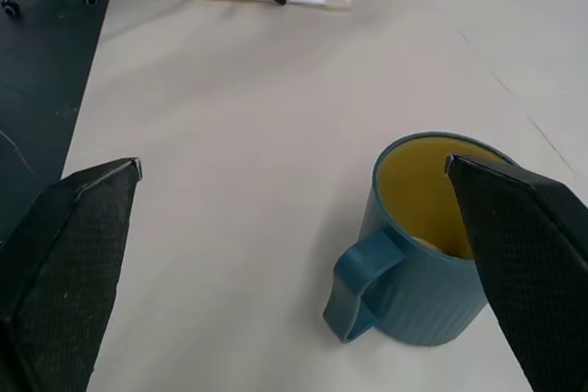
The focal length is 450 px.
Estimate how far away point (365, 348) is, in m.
0.24
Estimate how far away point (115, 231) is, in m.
0.09
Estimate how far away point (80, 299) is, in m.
0.07
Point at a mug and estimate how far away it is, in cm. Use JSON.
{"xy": [408, 282], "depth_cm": 19.9}
